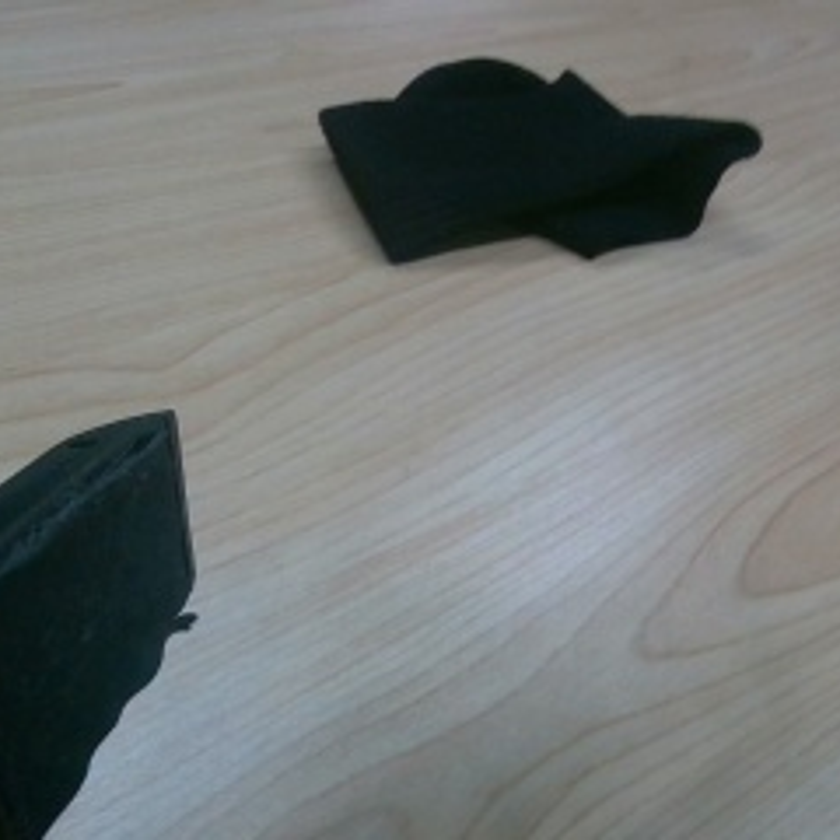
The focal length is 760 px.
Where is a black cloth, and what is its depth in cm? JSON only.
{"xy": [498, 155], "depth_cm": 24.5}
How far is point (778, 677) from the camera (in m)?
0.146
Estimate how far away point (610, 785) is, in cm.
12.9
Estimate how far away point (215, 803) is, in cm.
12.0
